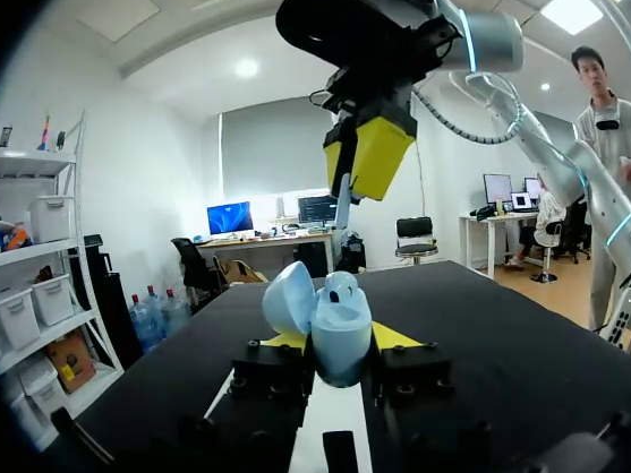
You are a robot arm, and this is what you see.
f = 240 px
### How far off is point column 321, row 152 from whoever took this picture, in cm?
The camera is 280.3 cm from point column 321, row 152.

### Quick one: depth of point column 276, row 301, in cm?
10.1 cm from the camera.

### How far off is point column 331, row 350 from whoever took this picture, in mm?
It's about 91 mm away.

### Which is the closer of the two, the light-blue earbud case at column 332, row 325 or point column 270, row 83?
It's the light-blue earbud case at column 332, row 325.

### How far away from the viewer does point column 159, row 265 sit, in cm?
Somewhere near 208.3 cm.

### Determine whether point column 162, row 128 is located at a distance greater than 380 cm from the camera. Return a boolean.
False

